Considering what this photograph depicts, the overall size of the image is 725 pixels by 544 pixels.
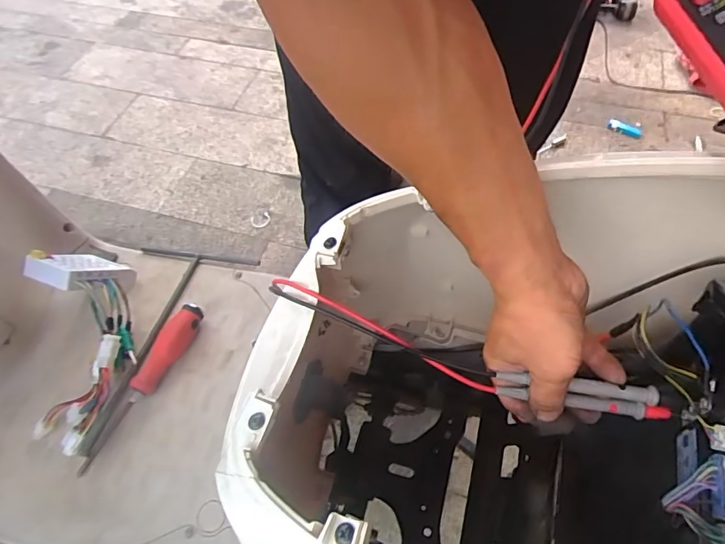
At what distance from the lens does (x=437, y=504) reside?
553 millimetres

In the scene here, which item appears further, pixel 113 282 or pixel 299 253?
pixel 299 253

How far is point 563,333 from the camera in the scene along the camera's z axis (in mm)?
305

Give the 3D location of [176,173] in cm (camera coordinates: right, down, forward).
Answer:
(-45.6, -24.3, 120.2)

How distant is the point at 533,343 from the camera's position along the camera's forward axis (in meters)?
0.31

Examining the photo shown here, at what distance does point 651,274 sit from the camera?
1.377ft

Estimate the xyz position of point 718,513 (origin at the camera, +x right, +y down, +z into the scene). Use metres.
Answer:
(0.218, 0.147, 0.299)

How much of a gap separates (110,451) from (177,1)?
1.64 m

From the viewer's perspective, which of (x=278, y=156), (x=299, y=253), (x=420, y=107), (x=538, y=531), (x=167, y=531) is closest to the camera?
(x=420, y=107)

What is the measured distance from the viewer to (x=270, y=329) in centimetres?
36.1

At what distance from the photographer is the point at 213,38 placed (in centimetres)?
152.9

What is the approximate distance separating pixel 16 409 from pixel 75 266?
6.82 inches

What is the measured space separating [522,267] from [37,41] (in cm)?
203.0

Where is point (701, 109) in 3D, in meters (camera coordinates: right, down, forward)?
(0.857, -0.411, 1.236)

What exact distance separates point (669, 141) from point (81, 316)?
134.2 cm

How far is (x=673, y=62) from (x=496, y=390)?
1422 mm

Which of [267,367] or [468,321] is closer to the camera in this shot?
[267,367]

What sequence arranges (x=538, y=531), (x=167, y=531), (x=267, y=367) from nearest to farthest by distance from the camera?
(x=267, y=367) → (x=167, y=531) → (x=538, y=531)

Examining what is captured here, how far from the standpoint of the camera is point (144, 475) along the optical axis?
20.13 inches

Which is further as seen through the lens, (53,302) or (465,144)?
(53,302)

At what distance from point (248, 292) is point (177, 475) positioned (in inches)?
8.94

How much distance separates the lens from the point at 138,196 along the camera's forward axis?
1.16m

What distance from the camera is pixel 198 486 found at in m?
0.49
